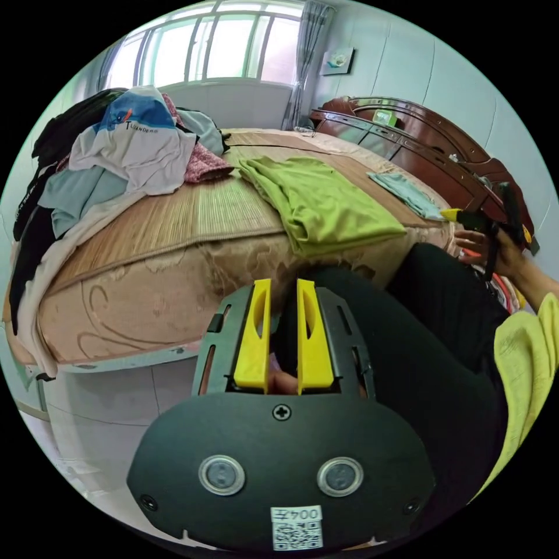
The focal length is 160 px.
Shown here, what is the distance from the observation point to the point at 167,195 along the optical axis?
358mm

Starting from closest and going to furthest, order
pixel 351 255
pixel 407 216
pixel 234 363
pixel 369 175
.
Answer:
pixel 234 363 → pixel 351 255 → pixel 407 216 → pixel 369 175

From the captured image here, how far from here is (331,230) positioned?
11.49 inches

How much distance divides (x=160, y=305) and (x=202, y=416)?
0.867ft

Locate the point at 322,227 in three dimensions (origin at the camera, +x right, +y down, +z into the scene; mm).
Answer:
(79, -106, 291)

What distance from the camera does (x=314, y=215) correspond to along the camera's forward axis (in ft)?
0.977

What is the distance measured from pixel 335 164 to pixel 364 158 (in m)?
0.538

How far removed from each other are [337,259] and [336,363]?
294mm

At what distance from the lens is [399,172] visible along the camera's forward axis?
0.802 metres

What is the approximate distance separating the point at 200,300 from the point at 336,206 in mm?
356

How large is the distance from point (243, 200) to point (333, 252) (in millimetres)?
242

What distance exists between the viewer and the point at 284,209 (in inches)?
11.70

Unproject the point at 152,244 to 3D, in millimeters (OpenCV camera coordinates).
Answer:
(-232, -72, 238)

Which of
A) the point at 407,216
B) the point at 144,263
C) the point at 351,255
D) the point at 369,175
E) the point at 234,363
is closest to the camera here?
the point at 234,363

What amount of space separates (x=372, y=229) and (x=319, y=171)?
35.1 centimetres

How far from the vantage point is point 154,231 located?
0.262 meters

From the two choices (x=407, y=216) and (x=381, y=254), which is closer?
(x=381, y=254)

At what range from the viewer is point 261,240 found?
0.280m

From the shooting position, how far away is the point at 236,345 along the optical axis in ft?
0.243

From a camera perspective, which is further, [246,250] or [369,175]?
[369,175]

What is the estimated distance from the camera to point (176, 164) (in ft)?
1.279

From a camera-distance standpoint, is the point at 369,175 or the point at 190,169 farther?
the point at 369,175

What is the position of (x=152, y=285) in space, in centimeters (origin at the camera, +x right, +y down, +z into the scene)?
(-21.2, 0.1, 22.4)
